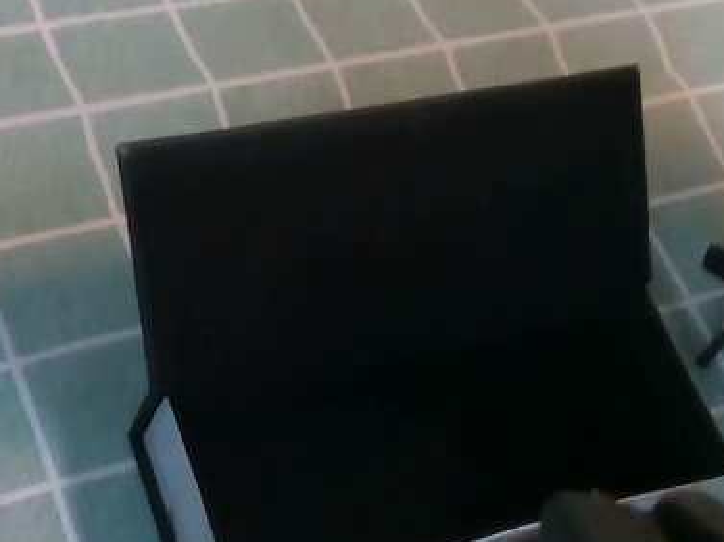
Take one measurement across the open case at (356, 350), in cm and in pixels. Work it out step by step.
Real size ~ 15.6 cm
Opposite edges: (144, 403), (649, 279)
Size in the image = sqrt((649 - 144)**2 + (403 - 279)**2) = 520 px
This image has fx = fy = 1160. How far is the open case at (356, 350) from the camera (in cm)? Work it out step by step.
Depth = focal length * real size / size in the image = 1160 * 15.6 / 520 = 34.8 cm
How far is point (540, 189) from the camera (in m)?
0.335
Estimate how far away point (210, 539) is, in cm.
30.6
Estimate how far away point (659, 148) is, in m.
0.435
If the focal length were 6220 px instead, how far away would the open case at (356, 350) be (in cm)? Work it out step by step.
Depth = focal length * real size / size in the image = 6220 * 15.6 / 520 = 186.6 cm
